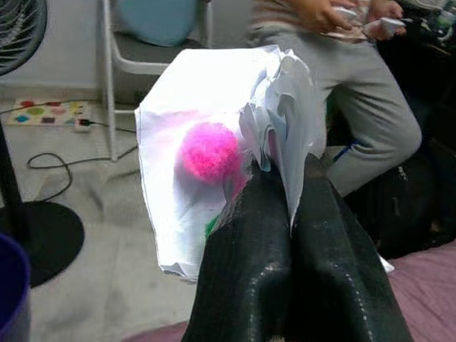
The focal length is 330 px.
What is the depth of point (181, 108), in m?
0.120
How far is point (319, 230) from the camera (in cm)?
6.1
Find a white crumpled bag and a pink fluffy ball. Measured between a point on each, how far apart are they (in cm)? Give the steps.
White crumpled bag: at (210, 104), depth ≈ 12.2 cm
Pink fluffy ball: at (209, 151), depth ≈ 11.6 cm
Difference across the image ≈ 1.7 cm
Depth difference = 12.2 − 11.6 = 0.6 cm
Distance = √(difference across the image² + depth difference²) = √(1.7² + 0.6²) = 1.8 cm
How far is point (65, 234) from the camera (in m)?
0.927
